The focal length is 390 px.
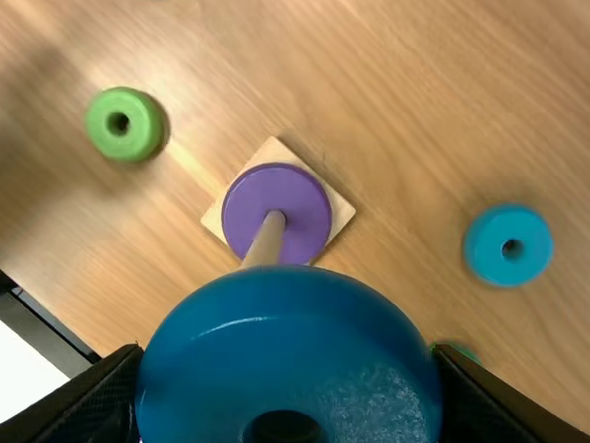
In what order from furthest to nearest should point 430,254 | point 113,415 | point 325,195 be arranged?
1. point 430,254
2. point 325,195
3. point 113,415

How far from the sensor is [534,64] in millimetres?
280

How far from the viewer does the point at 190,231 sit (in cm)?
30.8

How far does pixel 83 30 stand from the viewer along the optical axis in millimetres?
282

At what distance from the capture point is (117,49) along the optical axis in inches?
11.18

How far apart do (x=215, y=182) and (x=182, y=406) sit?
23.6 centimetres

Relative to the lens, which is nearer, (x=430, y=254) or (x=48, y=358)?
(x=430, y=254)

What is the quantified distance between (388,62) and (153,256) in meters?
0.235

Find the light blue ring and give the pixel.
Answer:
[490,240]

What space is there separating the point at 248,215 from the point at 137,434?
0.625 feet

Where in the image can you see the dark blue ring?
(291, 367)

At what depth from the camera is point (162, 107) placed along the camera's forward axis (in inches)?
11.46

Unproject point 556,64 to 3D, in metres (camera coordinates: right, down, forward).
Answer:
(0.188, -0.113, 0.280)

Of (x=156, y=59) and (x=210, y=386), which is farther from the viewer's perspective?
(x=156, y=59)

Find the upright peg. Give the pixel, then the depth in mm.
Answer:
[266, 239], 192 mm

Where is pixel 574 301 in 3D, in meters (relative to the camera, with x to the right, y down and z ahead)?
(0.227, 0.065, 0.314)

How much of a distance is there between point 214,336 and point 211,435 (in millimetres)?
25

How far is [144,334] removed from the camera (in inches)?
12.82

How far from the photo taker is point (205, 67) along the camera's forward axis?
0.285 metres

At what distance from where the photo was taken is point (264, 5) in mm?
276
